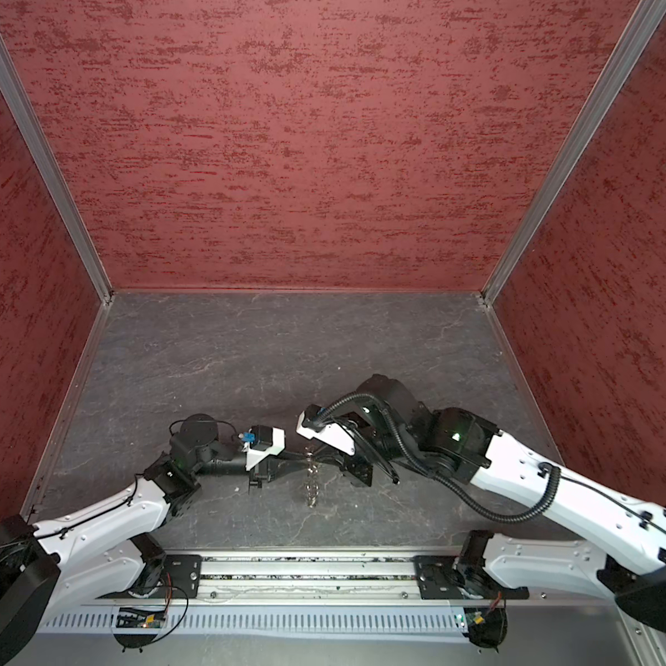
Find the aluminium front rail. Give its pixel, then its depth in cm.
(397, 574), 76.7 cm
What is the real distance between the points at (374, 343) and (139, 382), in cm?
63.9
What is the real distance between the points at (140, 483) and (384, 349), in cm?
73.6
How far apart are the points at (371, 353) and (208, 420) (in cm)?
60.1
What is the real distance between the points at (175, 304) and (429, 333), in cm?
75.0
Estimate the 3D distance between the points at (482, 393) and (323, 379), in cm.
40.3
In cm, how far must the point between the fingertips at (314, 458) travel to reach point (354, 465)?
10.5
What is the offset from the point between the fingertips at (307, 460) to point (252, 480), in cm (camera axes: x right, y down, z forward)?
-9.1, 1.3, -5.6
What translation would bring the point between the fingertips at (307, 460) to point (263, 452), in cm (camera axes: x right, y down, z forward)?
-7.2, -4.0, -8.1
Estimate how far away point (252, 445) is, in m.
0.609
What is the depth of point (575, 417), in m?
0.921
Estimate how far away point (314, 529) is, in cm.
81.2
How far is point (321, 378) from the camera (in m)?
1.043
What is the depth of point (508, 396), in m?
1.016
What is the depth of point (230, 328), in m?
1.153
